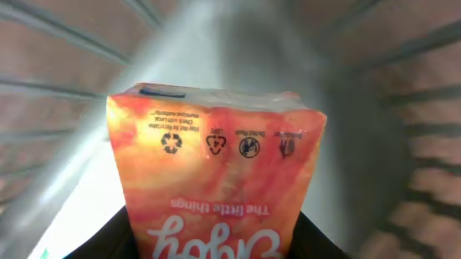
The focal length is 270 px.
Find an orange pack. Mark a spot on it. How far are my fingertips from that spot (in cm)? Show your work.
Where the fingertips would meet: at (212, 205), depth ≈ 9.5 cm
Orange pack: at (216, 147), depth ≈ 5.9 cm
Ahead = object depth - fingertip depth = 5.9 - 9.5 = -3.6 cm
Right of the fingertips ≈ 0.1 cm
Down from the fingertips ≈ -2.5 cm
Total distance = sqrt(ahead^2 + right^2 + down^2) = sqrt((-3.6)^2 + 0.1^2 + (-2.5)^2) = 4.4 cm
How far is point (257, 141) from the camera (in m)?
0.059
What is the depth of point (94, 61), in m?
0.176
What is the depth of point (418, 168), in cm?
19.9
